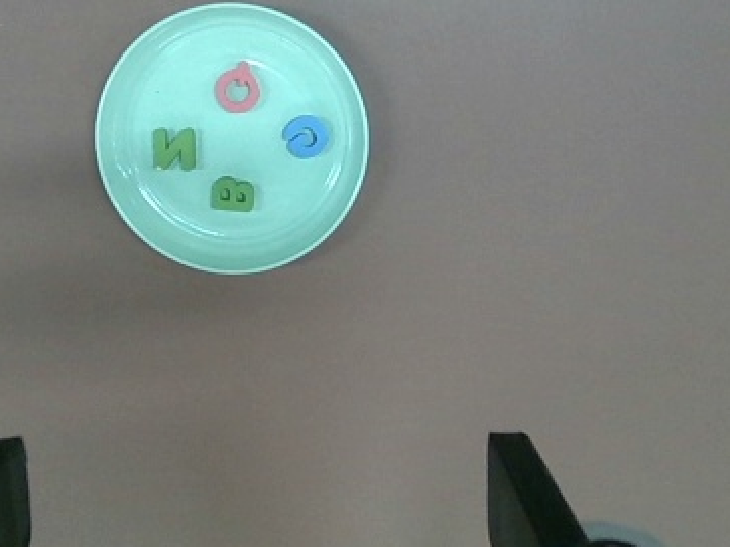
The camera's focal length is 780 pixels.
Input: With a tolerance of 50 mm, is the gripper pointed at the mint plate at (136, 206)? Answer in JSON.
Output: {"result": false}
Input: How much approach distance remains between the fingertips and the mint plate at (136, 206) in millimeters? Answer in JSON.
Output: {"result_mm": 420}
